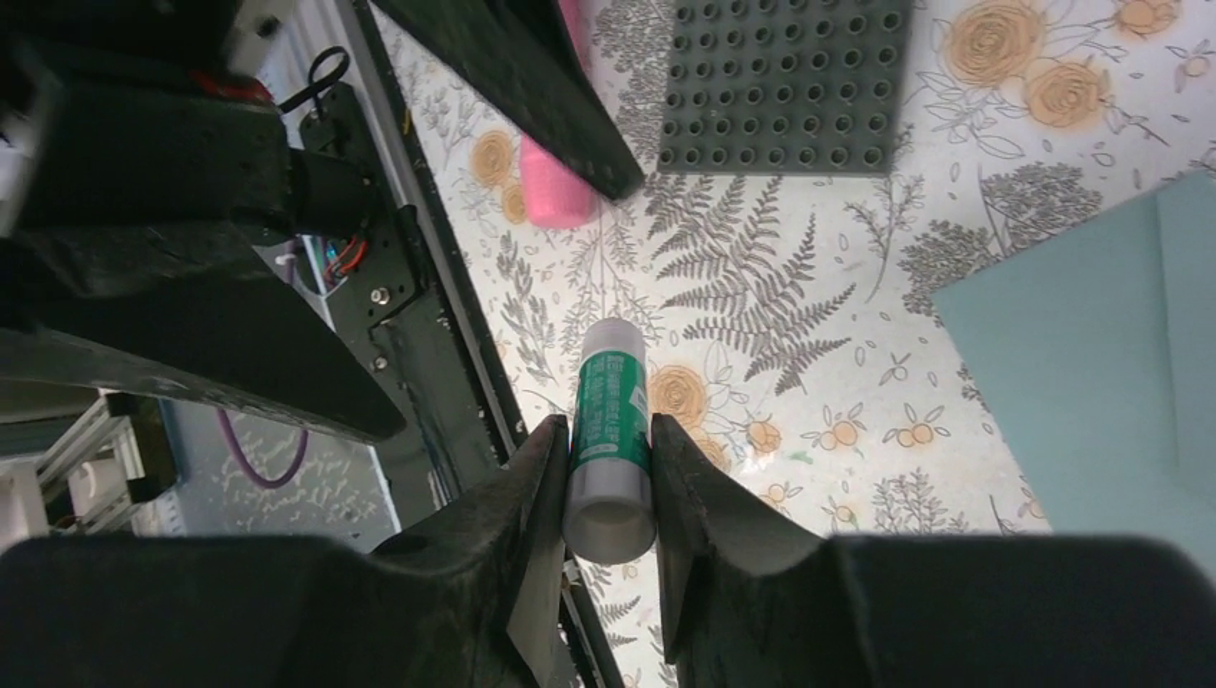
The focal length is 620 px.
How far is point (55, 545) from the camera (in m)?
0.03
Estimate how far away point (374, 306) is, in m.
0.50
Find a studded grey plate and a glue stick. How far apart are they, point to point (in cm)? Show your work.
Studded grey plate: pixel (787, 86), depth ≈ 32.1 cm
Glue stick: pixel (614, 374), depth ≈ 16.1 cm
Gap in the image plane ≈ 17.0 cm
Depth gap = 32.1 - 16.1 = 16.0 cm
Straight-line distance = √(gap in the image plane² + depth gap²) = √(17.0² + 16.0²) = 23.3 cm
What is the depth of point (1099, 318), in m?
0.27
